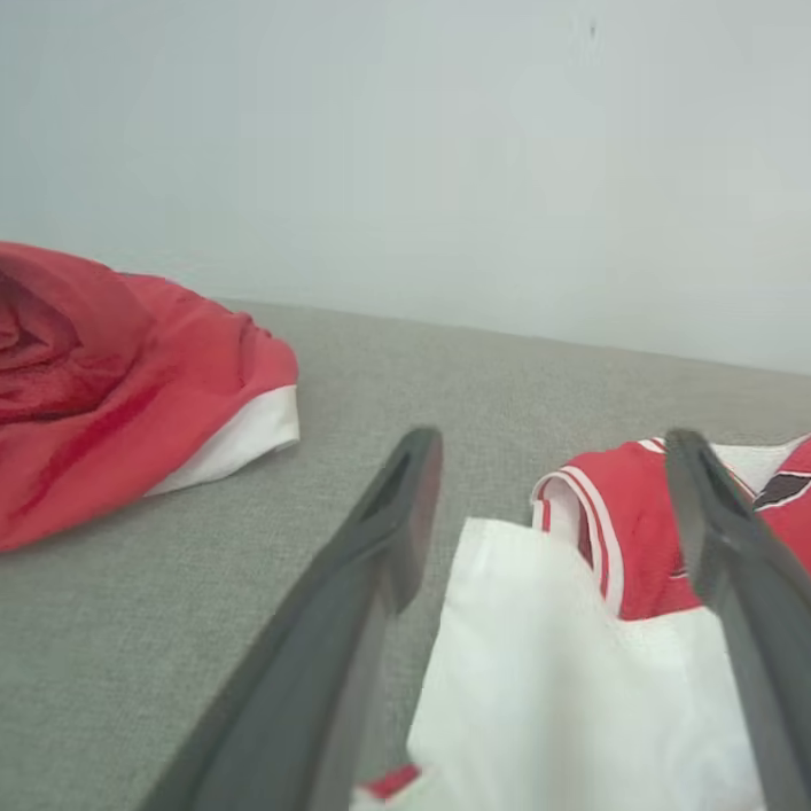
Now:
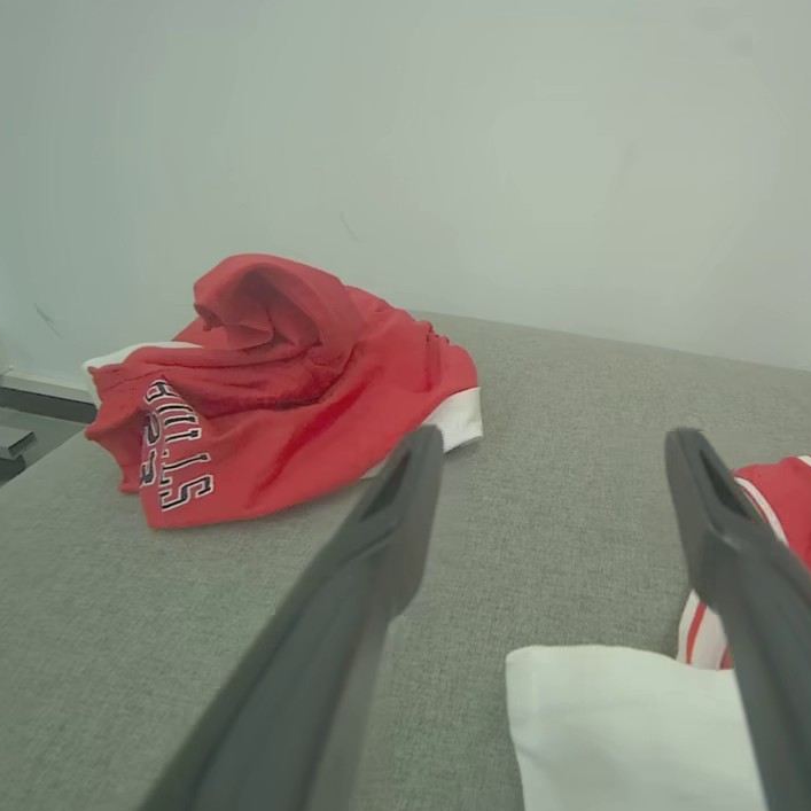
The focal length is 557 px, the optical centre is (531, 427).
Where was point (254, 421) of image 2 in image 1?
[4, 437]
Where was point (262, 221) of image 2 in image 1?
[78, 206]
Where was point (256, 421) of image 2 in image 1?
[7, 437]
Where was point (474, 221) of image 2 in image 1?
[323, 206]
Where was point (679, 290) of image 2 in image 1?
[543, 277]
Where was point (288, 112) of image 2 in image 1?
[100, 83]
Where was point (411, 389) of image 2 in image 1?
[215, 390]
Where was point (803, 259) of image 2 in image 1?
[659, 245]
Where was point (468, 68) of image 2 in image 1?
[303, 39]
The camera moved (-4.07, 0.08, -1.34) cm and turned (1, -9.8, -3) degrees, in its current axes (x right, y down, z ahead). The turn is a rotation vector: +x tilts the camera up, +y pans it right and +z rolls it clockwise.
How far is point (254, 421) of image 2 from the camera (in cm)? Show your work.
In image 1: (4, 437)
Lens distortion: too large to triangulate
Depth by eye ≈ 25.8 cm
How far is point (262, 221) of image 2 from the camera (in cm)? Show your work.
In image 1: (78, 206)
Lens distortion: too large to triangulate
Depth by eye ≈ 66.1 cm
